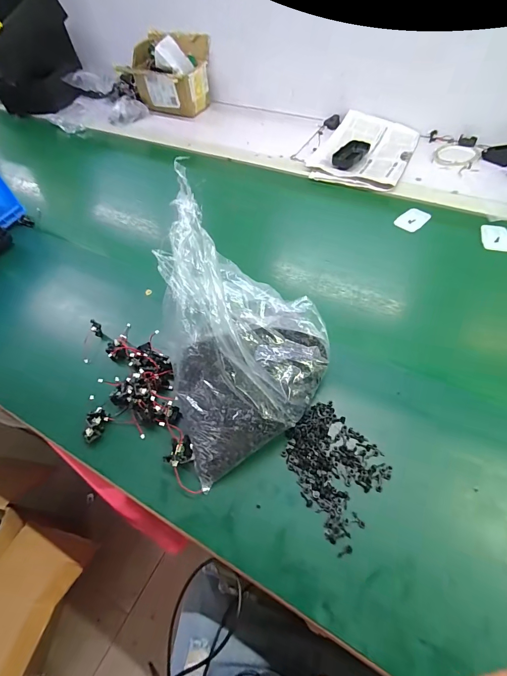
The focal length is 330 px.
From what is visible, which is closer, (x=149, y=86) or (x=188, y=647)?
(x=188, y=647)

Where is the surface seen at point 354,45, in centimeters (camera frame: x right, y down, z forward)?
(24.2, -70.1, 79.2)

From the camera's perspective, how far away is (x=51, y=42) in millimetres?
975

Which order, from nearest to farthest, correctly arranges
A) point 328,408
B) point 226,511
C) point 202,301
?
point 202,301 < point 226,511 < point 328,408

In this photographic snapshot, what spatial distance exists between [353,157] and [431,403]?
58.7cm

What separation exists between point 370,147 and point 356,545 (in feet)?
2.72

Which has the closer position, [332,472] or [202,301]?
[202,301]

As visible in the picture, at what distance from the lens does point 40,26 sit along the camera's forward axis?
0.94m

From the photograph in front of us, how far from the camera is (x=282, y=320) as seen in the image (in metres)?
0.42

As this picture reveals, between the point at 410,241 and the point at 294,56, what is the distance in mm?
648

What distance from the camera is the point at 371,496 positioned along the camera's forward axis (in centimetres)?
36.0

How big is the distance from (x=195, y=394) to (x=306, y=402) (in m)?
0.13

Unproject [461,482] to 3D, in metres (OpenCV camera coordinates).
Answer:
(0.224, 0.156, 0.356)

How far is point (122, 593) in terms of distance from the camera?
0.93 metres

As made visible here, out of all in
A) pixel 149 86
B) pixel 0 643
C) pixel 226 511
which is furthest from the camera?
pixel 149 86

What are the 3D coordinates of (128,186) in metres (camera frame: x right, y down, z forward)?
(-0.465, -0.565, 1.229)

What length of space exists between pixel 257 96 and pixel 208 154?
0.31 meters

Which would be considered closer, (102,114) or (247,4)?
(247,4)

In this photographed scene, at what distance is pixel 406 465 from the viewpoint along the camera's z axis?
0.37m

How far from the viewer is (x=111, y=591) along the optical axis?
36.58 inches

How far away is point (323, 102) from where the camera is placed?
88.2 cm

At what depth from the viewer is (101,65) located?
42.18 inches

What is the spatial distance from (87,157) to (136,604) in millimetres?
1385
